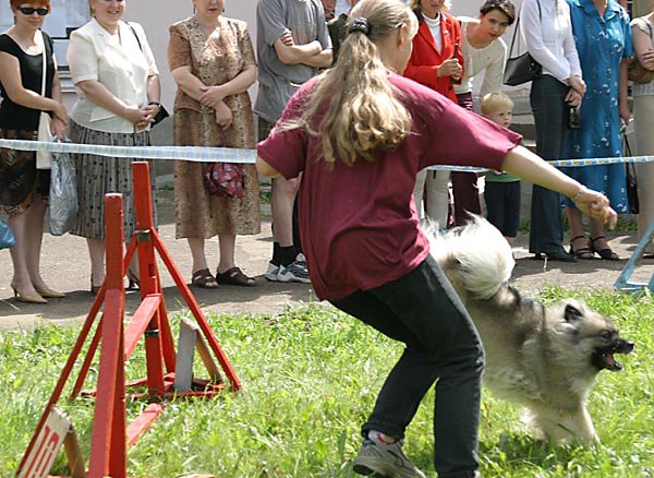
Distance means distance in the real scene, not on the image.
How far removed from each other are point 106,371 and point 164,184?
8.82 meters

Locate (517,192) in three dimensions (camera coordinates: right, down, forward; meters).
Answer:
(1.43, -0.35, 9.04)

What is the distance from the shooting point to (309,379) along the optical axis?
17.8 ft

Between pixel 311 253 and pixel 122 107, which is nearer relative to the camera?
pixel 311 253

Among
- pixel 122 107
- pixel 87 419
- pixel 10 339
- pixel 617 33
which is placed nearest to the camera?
pixel 87 419

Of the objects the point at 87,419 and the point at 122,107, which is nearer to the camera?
the point at 87,419

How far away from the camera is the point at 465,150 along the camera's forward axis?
3.83 m

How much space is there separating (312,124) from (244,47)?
4244 mm

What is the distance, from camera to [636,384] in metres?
5.23

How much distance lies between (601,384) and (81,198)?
3.71 meters

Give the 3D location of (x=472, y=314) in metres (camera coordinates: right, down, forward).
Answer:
(0.55, 0.28, 4.52)

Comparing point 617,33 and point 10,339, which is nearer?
point 10,339

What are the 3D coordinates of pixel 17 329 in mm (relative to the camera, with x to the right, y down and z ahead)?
(-1706, 496, 6656)

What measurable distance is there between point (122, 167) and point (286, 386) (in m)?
2.80

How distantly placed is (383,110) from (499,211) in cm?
544

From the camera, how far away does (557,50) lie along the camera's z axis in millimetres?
8703

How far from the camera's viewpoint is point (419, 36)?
7.82 meters

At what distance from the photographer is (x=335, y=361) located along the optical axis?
5.76 meters

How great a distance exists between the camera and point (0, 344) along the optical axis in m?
6.18

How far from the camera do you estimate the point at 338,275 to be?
3.85 m

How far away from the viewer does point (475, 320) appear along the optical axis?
4523 millimetres

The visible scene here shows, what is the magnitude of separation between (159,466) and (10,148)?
353 cm

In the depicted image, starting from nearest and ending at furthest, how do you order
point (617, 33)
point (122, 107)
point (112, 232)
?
1. point (112, 232)
2. point (122, 107)
3. point (617, 33)
